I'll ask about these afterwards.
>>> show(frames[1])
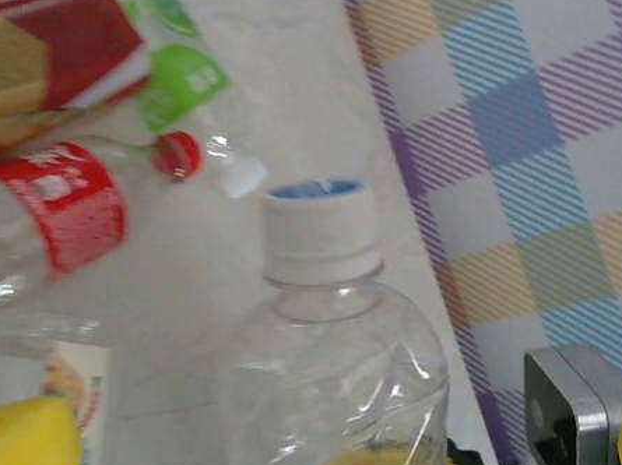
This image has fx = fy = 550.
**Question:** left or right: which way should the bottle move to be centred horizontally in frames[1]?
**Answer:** right

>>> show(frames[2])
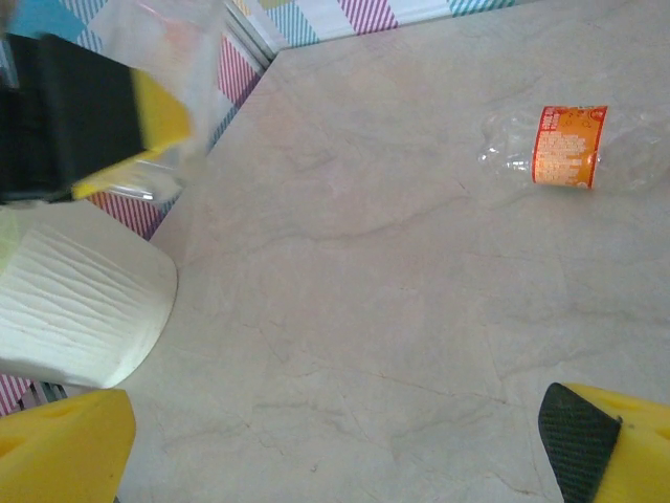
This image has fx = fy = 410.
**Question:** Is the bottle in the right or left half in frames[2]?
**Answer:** right

